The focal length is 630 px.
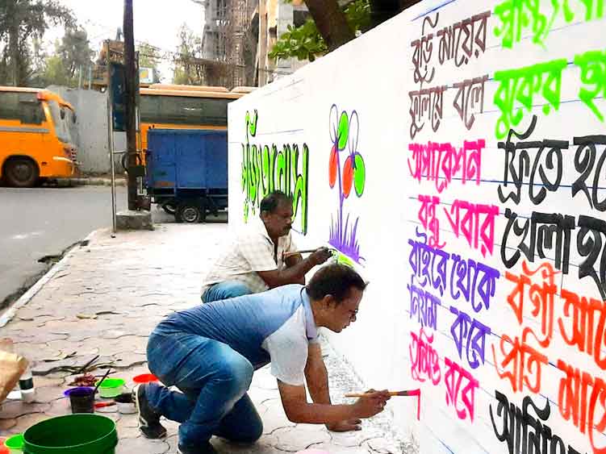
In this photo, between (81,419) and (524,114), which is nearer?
(524,114)

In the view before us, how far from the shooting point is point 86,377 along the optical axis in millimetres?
3872

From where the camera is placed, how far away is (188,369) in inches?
108

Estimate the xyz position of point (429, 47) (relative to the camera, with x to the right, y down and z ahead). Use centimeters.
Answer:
(54, -77, 272)

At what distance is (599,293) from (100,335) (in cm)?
402

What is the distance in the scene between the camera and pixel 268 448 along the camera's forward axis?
308cm

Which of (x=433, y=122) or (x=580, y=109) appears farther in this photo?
(x=433, y=122)

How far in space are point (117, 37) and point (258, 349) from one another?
21.2m

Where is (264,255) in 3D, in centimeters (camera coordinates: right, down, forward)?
(-24, 17, 386)

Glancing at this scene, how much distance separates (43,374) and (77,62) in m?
33.5

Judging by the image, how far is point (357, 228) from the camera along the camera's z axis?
3747 mm

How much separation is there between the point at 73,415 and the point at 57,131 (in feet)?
55.3

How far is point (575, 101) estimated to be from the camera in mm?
1811

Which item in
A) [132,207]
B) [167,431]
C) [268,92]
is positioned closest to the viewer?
[167,431]

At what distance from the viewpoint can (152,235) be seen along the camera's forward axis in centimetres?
1060

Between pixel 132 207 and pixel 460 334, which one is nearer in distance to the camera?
pixel 460 334

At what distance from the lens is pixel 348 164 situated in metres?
3.85

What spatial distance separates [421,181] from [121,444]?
1936mm

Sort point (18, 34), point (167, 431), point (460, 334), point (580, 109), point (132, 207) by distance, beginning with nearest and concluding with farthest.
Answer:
point (580, 109) < point (460, 334) < point (167, 431) < point (132, 207) < point (18, 34)

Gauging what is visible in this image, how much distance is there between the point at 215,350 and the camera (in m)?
2.70

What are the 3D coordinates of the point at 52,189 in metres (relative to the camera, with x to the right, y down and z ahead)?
(-7.28, -1.08, 18.36)

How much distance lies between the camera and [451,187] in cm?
253

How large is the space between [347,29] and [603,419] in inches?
187
